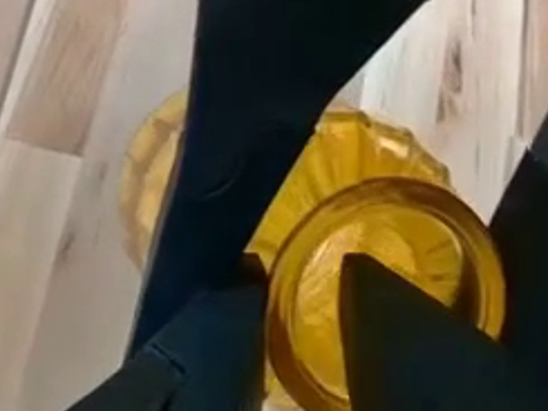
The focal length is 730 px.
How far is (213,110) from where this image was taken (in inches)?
3.17

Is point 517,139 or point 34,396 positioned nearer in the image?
point 34,396

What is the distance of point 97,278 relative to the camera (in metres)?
0.338

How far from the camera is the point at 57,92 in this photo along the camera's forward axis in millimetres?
349

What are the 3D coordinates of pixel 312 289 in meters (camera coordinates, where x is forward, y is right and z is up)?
(0.104, 0.005, -0.012)

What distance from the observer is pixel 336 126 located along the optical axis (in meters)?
0.110

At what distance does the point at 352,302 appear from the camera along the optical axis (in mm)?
94

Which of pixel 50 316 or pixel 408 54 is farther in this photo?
pixel 408 54

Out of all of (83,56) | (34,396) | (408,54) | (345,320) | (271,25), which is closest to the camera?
(271,25)

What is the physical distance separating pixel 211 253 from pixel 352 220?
0.023 metres

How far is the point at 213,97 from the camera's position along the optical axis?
8.0 cm

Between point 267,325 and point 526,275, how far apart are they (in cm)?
3.9

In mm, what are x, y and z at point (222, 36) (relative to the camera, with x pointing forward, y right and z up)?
(76, -5, 18)

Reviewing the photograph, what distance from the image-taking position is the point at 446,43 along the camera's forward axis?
0.410 metres

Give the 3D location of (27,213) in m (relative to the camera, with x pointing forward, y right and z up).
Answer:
(0.335, -0.115, -0.003)

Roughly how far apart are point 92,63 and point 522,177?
0.278 meters

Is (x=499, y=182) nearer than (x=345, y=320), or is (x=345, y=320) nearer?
(x=345, y=320)

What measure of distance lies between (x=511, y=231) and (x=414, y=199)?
0.021 meters

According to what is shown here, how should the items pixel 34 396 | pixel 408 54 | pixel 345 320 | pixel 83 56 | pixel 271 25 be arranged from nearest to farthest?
pixel 271 25
pixel 345 320
pixel 34 396
pixel 83 56
pixel 408 54

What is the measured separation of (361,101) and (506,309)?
29.0cm

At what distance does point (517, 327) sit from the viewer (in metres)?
0.105

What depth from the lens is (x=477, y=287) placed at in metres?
0.108

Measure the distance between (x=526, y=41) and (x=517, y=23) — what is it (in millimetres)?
12
